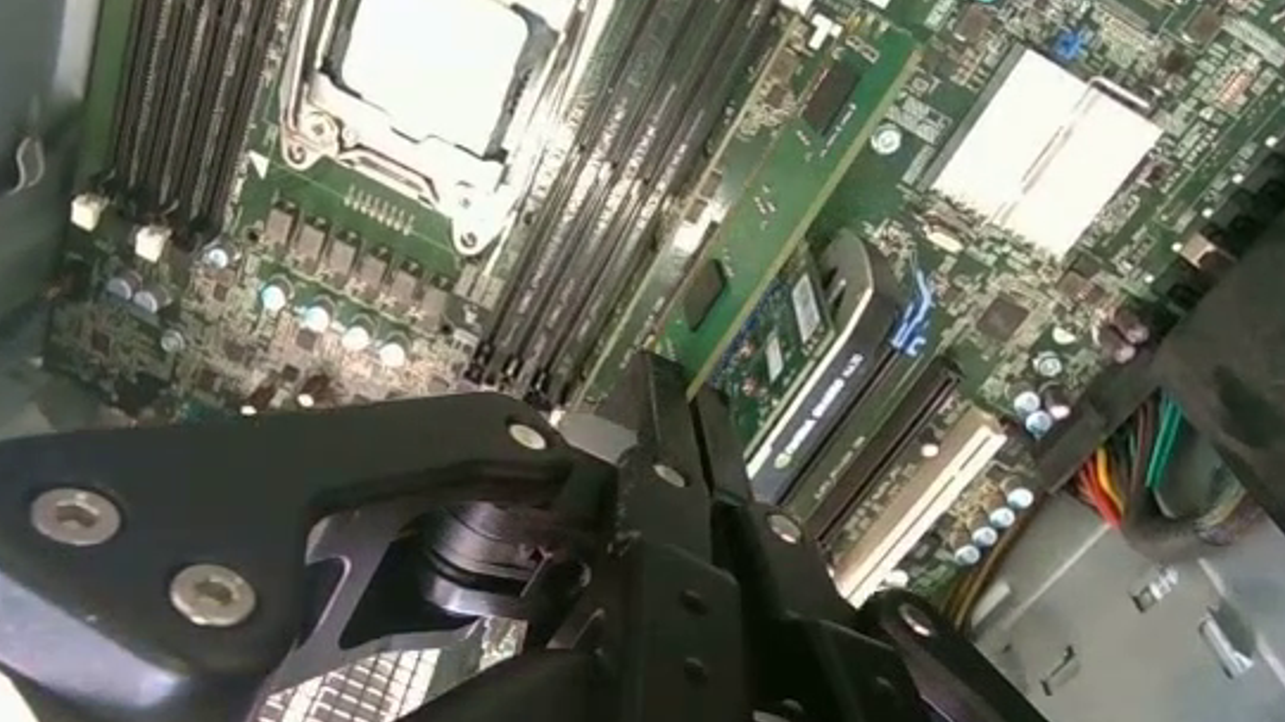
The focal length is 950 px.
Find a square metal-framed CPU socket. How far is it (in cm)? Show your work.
Location: (452, 22)
Edges: (297, 23), (574, 89)
Apparent size = √((574 − 297)² + (89 − 23)²) = 285 px
Actual size ≈ 7.8 cm
Distance from the camera = focal length × actual size ÷ apparent size = 950 × 7.8 ÷ 285 = 26.0 cm
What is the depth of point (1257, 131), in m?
0.249
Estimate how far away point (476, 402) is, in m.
0.120
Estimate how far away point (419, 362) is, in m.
0.313
